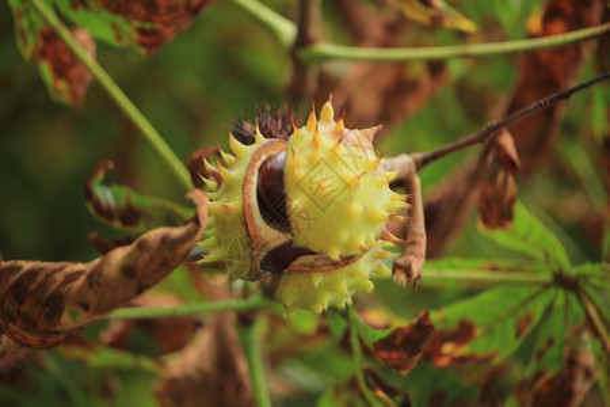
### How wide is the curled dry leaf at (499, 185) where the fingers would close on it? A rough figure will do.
About 1 cm

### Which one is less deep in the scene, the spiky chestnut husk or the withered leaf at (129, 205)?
The spiky chestnut husk

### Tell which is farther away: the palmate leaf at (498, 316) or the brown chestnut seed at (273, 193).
The palmate leaf

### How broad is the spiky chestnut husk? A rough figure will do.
About 5 cm

